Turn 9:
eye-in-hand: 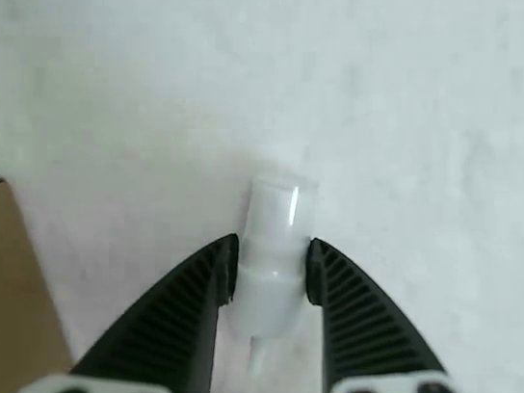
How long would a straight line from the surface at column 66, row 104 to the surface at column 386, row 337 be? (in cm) 11.2
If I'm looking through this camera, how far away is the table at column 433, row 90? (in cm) 12.4
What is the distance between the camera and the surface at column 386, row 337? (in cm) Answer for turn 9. 9.6
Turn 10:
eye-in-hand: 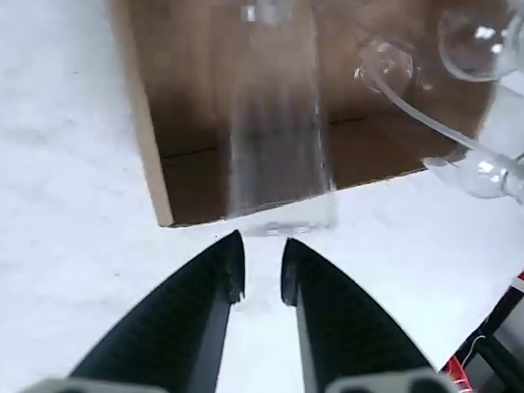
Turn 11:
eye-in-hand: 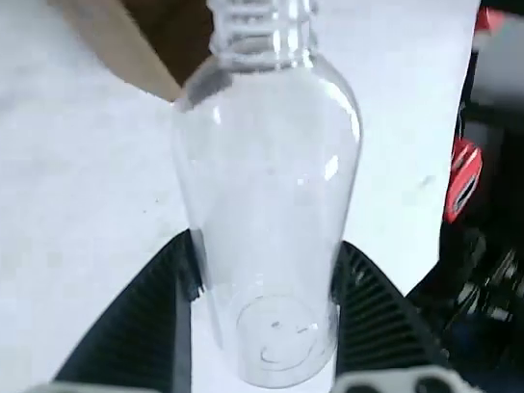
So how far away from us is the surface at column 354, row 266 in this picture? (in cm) 11.9
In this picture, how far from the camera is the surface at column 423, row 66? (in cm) 36.9
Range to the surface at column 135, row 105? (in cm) 20.7
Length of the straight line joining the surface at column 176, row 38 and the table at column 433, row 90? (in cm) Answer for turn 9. 7.5
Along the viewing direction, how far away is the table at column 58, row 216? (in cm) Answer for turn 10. 20.2
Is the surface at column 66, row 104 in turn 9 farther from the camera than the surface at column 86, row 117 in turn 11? no
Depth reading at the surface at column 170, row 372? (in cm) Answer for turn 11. 8.6
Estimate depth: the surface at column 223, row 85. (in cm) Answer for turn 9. 12.9
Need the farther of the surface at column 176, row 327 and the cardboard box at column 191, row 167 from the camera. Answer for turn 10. cardboard box at column 191, row 167
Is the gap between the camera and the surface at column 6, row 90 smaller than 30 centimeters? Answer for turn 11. yes
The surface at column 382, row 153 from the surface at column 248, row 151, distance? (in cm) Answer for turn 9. 4.1
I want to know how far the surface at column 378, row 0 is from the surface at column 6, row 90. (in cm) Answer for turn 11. 23.8
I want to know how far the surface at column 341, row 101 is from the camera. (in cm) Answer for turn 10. 22.9
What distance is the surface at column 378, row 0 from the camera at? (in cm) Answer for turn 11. 29.8
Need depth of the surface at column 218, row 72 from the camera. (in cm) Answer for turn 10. 19.6
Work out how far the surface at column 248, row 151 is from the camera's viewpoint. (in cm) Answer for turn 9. 13.3
